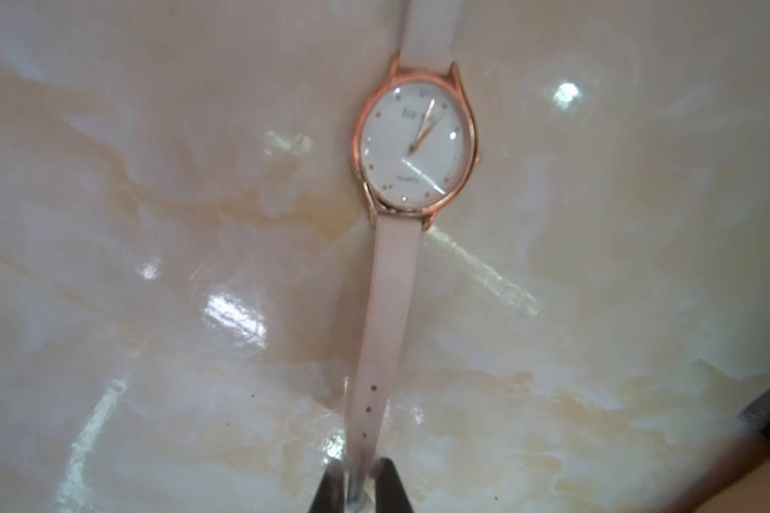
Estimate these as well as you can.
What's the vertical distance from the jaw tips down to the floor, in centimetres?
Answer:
I'd estimate 2.2 centimetres.
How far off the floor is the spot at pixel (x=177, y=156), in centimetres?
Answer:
Its height is 0.0 centimetres.
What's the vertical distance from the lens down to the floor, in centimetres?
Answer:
The camera is at 9.6 centimetres.
